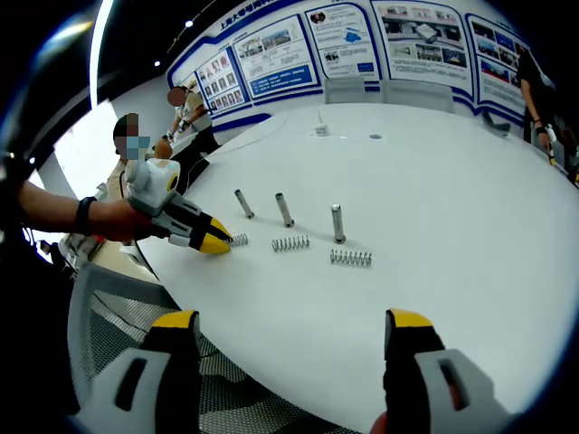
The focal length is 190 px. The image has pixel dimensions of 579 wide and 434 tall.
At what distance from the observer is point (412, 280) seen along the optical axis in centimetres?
18.1

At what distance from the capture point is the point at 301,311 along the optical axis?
19.6 cm

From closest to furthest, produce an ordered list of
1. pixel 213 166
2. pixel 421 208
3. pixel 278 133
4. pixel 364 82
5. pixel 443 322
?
pixel 443 322
pixel 421 208
pixel 213 166
pixel 278 133
pixel 364 82

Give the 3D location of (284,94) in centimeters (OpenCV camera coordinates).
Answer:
(-12.0, -178.5, 218.4)

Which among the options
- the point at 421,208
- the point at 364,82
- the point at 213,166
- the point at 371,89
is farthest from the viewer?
the point at 371,89

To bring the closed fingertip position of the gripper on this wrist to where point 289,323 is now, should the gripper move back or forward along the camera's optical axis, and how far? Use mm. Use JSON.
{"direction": "forward", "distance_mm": 63}

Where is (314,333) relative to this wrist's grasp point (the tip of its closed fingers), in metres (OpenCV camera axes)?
(0.018, 0.052, 0.049)

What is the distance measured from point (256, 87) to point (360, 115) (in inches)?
93.59

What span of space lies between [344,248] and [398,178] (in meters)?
0.194

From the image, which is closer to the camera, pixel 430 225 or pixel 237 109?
pixel 430 225

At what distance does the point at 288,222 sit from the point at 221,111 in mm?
3633

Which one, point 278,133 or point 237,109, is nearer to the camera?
point 278,133

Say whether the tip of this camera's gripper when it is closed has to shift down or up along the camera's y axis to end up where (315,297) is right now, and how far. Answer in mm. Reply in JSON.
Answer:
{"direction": "down", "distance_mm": 22}

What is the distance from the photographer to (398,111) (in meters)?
0.662

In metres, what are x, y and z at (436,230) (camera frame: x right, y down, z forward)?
(0.204, 0.009, 0.216)

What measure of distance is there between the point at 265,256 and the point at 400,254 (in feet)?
0.602

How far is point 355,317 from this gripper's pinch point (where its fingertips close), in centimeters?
8.6

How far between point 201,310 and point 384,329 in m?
0.230

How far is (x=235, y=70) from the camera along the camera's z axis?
7.024 ft

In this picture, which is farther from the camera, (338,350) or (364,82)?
(364,82)

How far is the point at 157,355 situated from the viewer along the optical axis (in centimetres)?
5.3

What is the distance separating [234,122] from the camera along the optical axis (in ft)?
9.889

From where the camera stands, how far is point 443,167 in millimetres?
308

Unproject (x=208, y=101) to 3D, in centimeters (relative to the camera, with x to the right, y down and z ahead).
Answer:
(-163.9, -237.1, 286.7)

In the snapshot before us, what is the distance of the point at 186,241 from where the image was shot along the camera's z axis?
24.2 cm

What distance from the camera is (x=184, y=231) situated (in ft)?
0.797

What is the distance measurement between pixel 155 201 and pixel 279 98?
2711mm
